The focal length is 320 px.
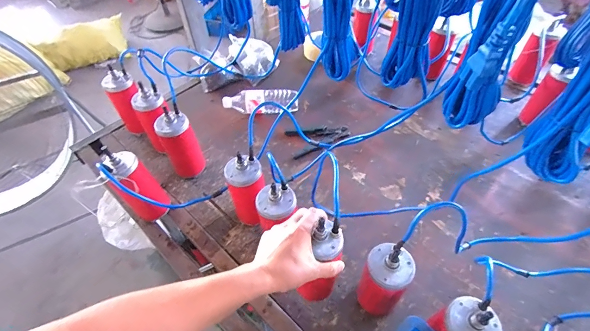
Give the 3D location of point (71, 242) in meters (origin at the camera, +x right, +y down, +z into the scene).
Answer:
(-1.040, 0.361, 1.506)

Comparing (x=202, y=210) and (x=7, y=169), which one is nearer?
(x=202, y=210)

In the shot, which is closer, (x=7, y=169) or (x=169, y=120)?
(x=169, y=120)

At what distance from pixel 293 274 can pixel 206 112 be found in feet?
2.250

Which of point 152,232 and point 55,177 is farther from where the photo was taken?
point 55,177

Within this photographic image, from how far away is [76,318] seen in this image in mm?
337

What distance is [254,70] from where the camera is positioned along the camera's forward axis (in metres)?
1.056

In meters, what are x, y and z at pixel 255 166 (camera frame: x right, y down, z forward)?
(-0.079, 0.002, 0.648)

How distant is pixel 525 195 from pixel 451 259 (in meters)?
0.258

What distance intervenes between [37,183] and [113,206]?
1.102 ft

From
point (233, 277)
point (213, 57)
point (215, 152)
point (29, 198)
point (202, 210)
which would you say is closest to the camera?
point (233, 277)

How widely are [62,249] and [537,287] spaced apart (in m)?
1.789

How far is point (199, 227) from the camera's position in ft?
2.485

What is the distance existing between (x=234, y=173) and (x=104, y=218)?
3.348ft

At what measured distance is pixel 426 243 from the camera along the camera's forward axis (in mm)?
703

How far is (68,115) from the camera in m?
1.414

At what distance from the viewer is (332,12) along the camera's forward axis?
0.504m

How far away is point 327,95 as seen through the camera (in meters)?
1.026

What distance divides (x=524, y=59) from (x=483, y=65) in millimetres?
839

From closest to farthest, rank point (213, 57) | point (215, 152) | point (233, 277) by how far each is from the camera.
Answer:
point (233, 277) → point (215, 152) → point (213, 57)

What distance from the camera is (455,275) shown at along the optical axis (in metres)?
0.658

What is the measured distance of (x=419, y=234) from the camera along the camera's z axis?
0.718 m

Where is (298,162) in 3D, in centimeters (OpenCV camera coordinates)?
(0.9, -0.8, 86.5)
